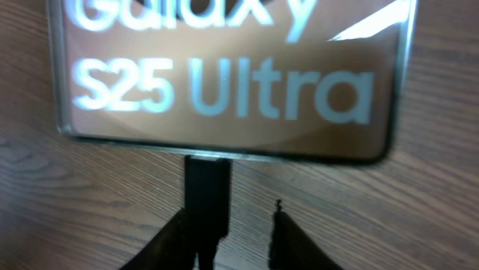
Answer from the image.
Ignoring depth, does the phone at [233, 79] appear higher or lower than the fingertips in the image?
higher

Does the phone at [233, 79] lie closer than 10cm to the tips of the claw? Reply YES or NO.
YES

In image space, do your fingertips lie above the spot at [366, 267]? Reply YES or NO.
YES

